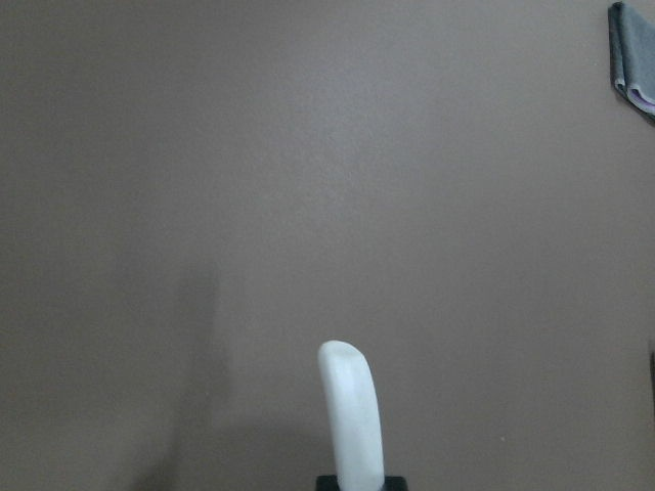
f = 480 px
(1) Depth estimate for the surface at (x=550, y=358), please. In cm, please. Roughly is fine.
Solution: 32 cm
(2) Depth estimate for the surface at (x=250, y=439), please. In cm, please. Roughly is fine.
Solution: 22 cm
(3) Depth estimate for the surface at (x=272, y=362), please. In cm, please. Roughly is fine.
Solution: 23 cm
